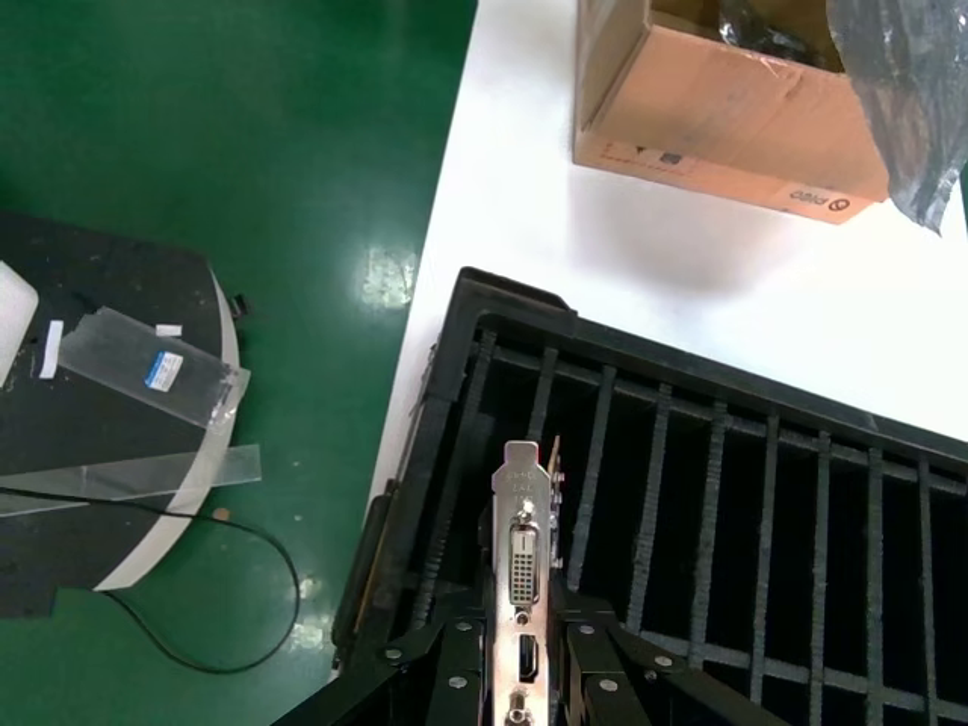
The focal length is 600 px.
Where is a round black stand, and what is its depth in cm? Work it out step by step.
Pixel: (106, 439)
Opposite edges: (130, 239), (130, 586)
Size in pixels = 586 - 239 = 347 px
Real size: about 52.1 cm
Depth = focal length * real size / size in pixels = 600 * 52.1 / 347 = 90.1 cm
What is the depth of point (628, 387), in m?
0.38
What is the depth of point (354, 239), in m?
1.28
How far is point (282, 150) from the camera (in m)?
1.31
